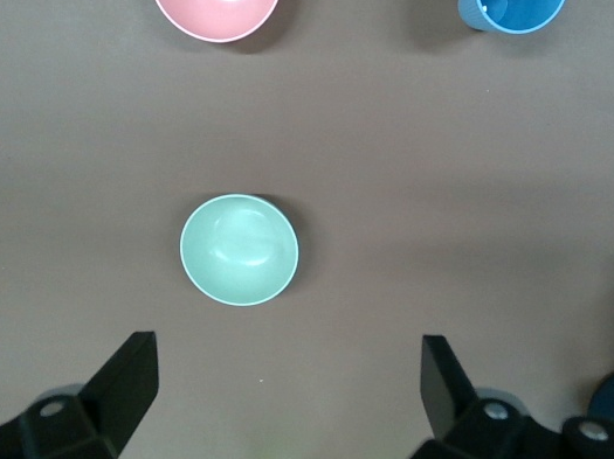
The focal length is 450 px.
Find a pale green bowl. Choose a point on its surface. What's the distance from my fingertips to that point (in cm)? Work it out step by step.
Where the fingertips would meet: at (293, 345), depth ~ 16.4 cm
Pale green bowl: at (239, 243), depth ~ 56.4 cm
Ahead = object depth - fingertip depth = 56.4 - 16.4 = 40.0 cm
Right of the fingertips ~ -9.4 cm
Down from the fingertips ~ 1.9 cm
Distance = sqrt(ahead**2 + right**2 + down**2) = sqrt(40.0**2 + (-9.4)**2 + 1.9**2) = 41.1 cm
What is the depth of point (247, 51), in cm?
51.6
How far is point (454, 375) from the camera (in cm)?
12.1
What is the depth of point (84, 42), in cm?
51.7
